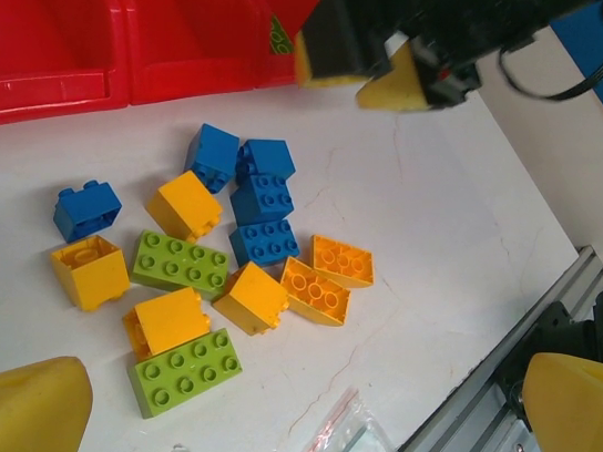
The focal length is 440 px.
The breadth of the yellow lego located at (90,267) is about 37 mm.
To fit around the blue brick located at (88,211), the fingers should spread 40 mm.
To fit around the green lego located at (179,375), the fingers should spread 31 mm.
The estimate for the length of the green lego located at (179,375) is 64 mm.
